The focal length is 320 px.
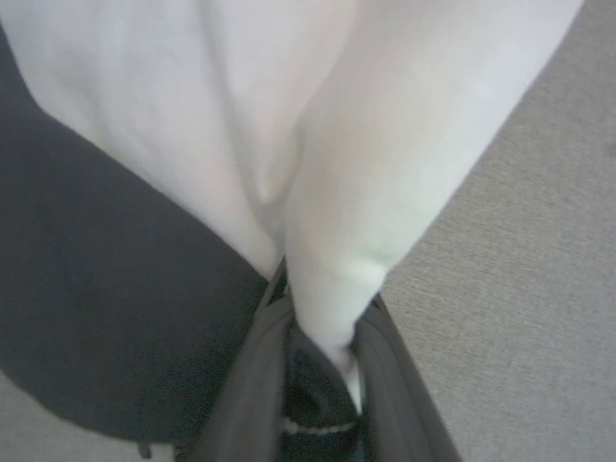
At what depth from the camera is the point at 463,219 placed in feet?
0.467

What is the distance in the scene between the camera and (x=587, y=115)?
0.146 m

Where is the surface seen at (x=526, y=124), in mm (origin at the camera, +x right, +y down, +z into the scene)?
(101, -50, 143)

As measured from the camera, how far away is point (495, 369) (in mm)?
142

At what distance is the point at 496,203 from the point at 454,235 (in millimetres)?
25

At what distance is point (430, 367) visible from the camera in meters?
0.141

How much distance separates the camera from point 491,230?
14.4 cm

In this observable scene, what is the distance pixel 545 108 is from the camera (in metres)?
0.144

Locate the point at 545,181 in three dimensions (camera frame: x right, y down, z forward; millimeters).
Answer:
(111, -23, 145)

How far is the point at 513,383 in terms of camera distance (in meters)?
0.141

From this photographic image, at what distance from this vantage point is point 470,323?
0.472 feet

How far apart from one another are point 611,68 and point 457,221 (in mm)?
110

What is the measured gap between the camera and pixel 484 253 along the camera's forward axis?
14.4 centimetres

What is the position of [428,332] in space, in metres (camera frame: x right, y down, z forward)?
(0.053, 0.044, 0.139)

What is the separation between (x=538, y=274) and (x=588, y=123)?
0.077 meters
